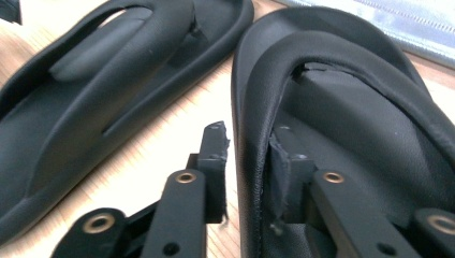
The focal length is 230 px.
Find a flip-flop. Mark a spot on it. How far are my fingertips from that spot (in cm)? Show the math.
Where the fingertips would meet: at (245, 142), depth ≈ 11.2 cm
Flip-flop: at (100, 83), depth ≈ 13.4 cm
Ahead = object depth - fingertip depth = 13.4 - 11.2 = 2.2 cm
Right of the fingertips ≈ -8.2 cm
Down from the fingertips ≈ -3.3 cm
Total distance = √(ahead² + right² + down²) = √(2.2² + (-8.2)² + (-3.3)²) = 9.1 cm
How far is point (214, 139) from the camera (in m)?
0.089
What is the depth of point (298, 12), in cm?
17.3
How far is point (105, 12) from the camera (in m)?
0.154
